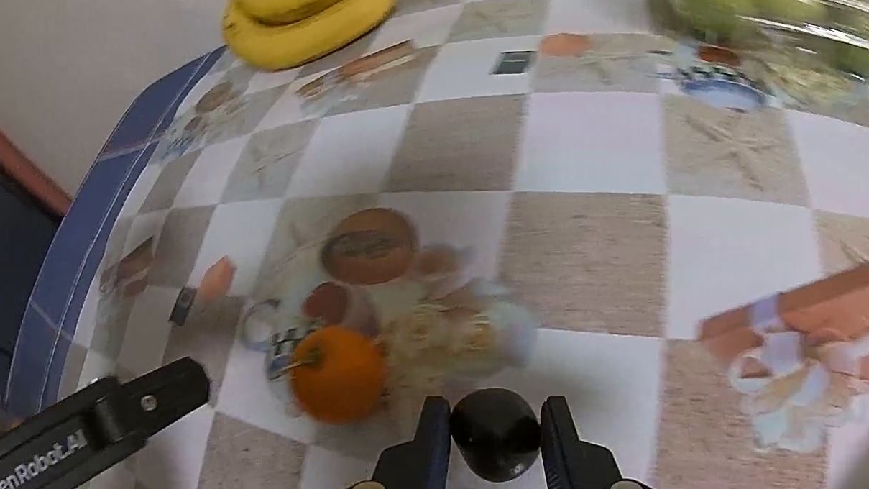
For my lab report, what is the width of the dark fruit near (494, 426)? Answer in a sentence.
Side to side, the width of the dark fruit near (494, 426) is about 2.3 centimeters.
